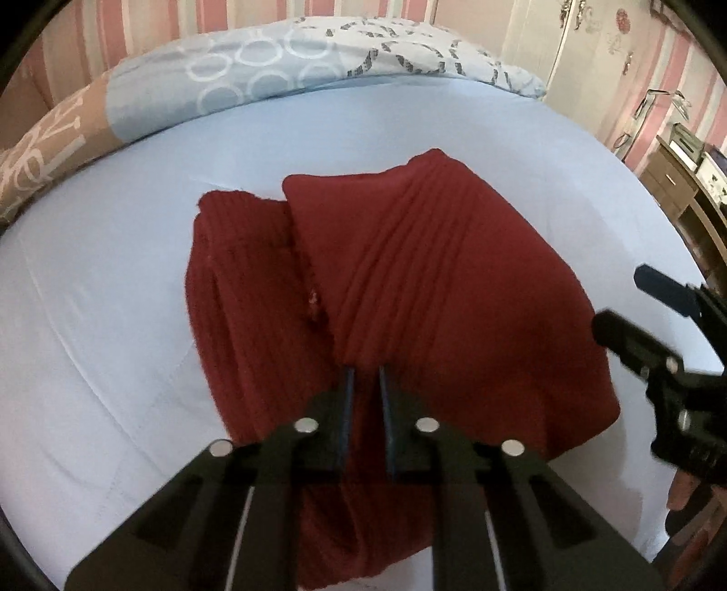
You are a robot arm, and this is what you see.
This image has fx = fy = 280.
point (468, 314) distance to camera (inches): 5.0
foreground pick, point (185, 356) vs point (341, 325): point (341, 325)
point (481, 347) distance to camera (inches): 4.8
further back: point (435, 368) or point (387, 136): point (387, 136)
